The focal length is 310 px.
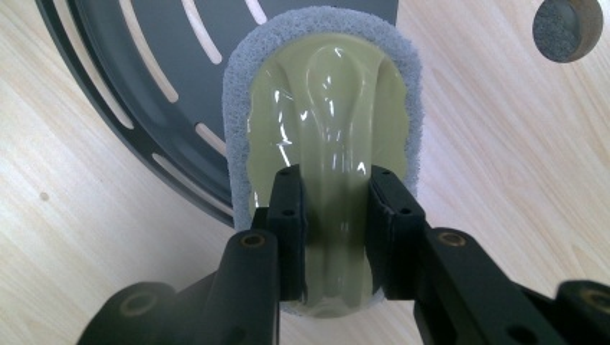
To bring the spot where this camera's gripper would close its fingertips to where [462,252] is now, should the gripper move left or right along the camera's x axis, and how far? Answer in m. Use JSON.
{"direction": "right", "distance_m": 0.025}

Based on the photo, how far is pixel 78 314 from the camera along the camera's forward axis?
237 millimetres

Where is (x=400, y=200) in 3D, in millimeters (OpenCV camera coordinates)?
(25, 8, 83)

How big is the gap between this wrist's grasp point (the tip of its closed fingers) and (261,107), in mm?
39

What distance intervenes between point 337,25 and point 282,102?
0.035 m

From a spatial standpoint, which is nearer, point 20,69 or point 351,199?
point 351,199

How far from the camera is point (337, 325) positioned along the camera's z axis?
24.7 centimetres

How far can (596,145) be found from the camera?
0.757 ft

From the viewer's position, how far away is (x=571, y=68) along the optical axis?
0.726ft

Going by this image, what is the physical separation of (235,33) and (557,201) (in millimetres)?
269

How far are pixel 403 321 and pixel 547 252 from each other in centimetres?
12.5

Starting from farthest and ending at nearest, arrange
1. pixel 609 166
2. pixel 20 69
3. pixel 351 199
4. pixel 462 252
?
pixel 609 166 > pixel 20 69 > pixel 351 199 > pixel 462 252

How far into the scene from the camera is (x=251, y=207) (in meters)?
0.144

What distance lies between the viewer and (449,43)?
217 mm

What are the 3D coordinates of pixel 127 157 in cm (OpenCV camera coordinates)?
(-12.6, -1.1, 22.2)

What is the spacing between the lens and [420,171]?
0.231 metres

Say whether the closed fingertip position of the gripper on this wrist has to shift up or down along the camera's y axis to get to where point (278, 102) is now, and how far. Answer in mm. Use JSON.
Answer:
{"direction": "up", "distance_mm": 31}

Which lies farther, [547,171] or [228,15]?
[547,171]

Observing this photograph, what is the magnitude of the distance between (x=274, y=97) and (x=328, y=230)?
0.162ft

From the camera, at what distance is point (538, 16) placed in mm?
215

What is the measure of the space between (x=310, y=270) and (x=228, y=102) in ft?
0.242

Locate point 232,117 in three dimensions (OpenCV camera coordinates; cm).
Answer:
(-2.9, -2.2, 12.7)

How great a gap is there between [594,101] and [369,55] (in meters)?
0.226

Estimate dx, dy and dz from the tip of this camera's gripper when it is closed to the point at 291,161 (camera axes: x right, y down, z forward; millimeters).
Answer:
(-14, -10, 1)

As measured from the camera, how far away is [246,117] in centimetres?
12.2

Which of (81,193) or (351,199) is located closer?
(351,199)

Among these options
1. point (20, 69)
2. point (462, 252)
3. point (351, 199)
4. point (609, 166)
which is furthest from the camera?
point (609, 166)
